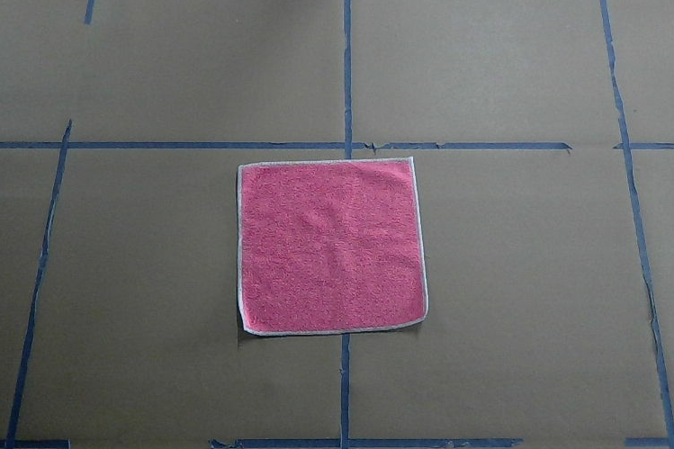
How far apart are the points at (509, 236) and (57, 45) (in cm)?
72.3
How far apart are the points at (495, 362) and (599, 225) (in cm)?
24.1
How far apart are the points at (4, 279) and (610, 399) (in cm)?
78.8
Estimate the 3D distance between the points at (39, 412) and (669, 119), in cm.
93.4
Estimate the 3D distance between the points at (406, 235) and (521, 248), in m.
0.16
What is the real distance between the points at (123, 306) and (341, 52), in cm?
47.8
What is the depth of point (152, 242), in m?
0.85
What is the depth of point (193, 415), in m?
0.77
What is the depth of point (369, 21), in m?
0.98
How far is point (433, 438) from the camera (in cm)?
76.0
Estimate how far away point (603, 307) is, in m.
0.82
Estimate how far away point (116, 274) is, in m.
0.83
